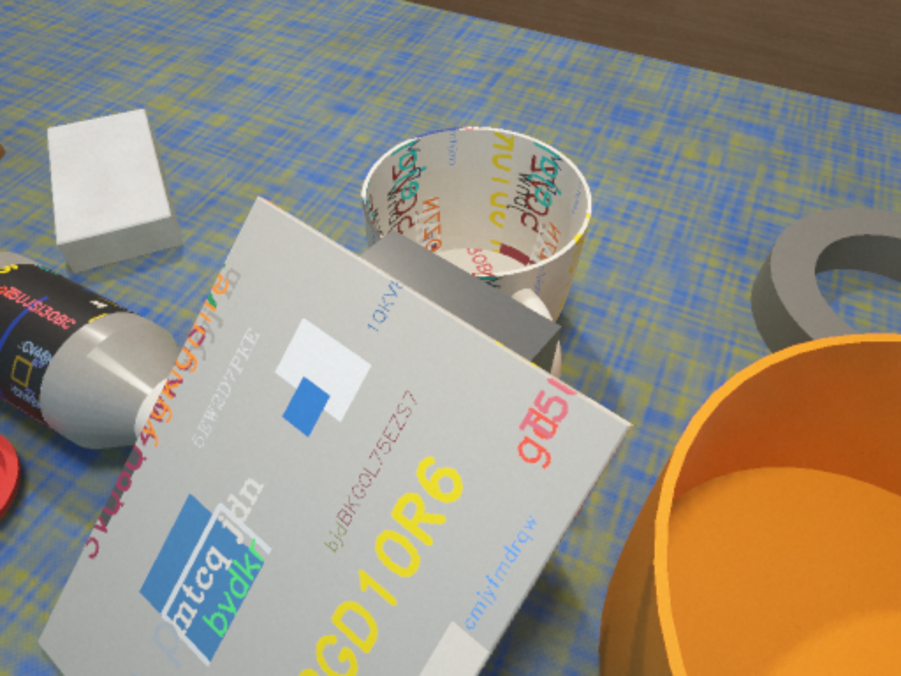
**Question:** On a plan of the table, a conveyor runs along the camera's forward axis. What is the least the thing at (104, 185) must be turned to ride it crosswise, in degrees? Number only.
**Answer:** 66

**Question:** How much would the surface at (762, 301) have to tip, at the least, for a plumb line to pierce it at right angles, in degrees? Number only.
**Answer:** 90

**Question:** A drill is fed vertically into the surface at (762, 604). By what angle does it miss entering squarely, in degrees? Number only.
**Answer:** 0

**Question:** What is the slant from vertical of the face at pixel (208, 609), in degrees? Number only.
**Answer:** 50

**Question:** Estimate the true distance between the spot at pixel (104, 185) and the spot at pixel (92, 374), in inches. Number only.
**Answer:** 5.9

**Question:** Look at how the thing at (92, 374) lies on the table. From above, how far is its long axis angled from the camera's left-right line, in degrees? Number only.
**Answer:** 29

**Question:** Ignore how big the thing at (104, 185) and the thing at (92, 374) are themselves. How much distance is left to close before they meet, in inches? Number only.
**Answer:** 1.0

